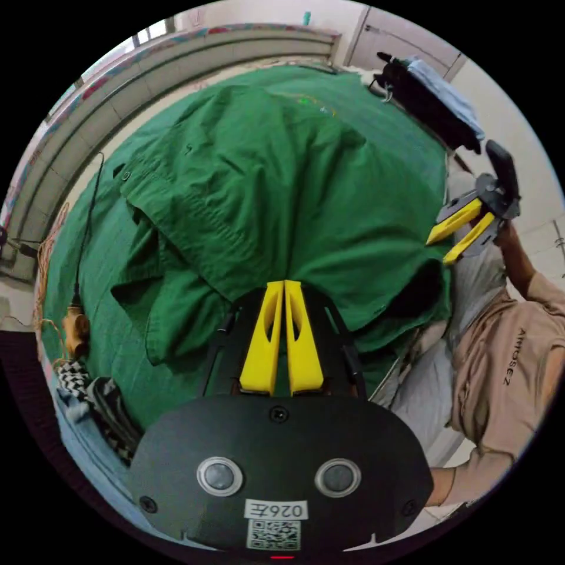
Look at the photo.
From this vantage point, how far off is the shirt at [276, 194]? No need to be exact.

17 centimetres

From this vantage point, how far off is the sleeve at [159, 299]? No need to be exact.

15 centimetres

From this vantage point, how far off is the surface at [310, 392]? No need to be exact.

6 centimetres

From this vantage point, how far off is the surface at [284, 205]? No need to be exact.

17 centimetres

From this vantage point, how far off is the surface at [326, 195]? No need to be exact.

19 centimetres

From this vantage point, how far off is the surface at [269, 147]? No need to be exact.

18 centimetres

